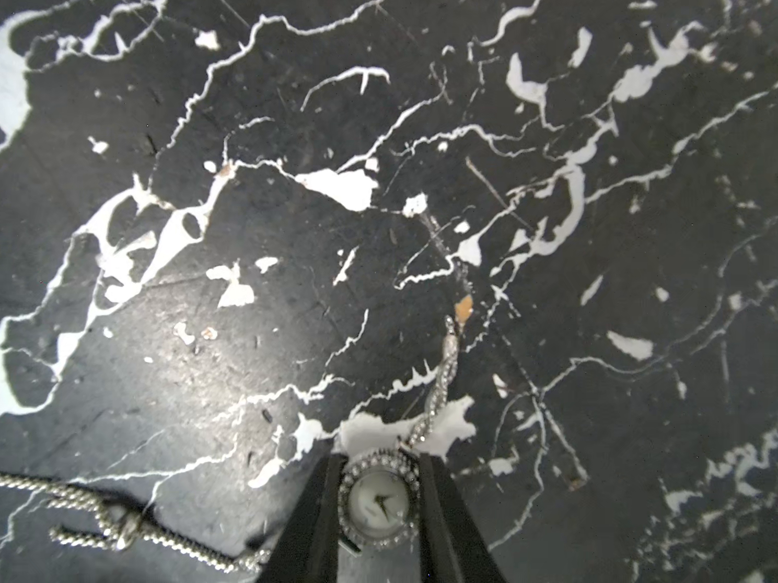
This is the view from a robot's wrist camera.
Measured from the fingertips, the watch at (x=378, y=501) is 0.9 cm away.
